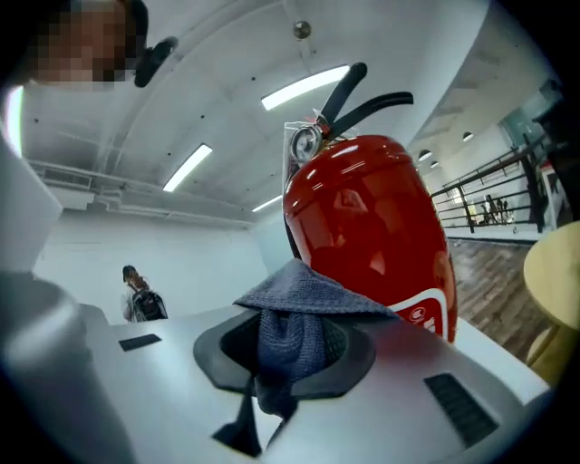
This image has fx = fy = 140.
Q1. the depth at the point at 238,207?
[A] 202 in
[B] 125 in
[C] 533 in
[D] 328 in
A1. A

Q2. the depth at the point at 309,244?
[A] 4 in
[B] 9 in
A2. A

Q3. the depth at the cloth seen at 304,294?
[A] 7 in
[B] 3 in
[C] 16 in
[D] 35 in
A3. B

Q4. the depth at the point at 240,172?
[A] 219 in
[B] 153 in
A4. B

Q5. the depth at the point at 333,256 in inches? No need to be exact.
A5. 4 in

